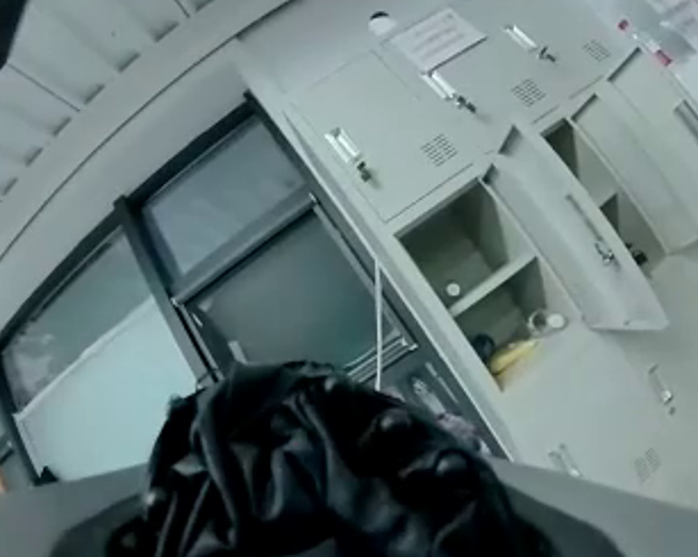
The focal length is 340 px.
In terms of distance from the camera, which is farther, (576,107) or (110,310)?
(110,310)

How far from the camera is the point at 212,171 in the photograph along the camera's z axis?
1732mm

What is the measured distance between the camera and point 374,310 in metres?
1.49

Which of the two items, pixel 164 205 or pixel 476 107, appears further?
pixel 164 205

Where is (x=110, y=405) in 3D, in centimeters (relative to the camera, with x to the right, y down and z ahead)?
(-131.1, 70.0, 159.3)

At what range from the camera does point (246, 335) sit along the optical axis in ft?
5.16

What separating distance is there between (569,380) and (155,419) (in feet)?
5.84

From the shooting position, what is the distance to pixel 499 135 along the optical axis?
734 mm

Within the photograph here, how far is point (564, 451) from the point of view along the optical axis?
2.049 ft

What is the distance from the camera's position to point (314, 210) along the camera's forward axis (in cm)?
150.2

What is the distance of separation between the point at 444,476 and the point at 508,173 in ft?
2.13

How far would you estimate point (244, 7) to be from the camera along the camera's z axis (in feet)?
4.35

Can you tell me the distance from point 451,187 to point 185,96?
1.36m

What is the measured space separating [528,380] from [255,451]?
725 millimetres

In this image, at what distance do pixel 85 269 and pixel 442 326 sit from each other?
204.2 centimetres

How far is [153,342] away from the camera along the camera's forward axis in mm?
1588

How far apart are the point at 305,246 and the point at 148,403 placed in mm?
1146

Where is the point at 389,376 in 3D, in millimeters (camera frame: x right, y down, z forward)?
(166, 392, 1350)

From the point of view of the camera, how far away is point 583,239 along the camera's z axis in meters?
0.52

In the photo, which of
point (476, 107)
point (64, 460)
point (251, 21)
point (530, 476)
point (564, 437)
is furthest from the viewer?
point (64, 460)

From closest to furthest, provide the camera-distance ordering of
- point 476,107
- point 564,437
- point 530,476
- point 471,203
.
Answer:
point 530,476, point 564,437, point 476,107, point 471,203

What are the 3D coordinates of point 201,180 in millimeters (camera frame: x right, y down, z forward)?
(-794, -532, 1735)

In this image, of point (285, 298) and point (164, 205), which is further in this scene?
point (164, 205)
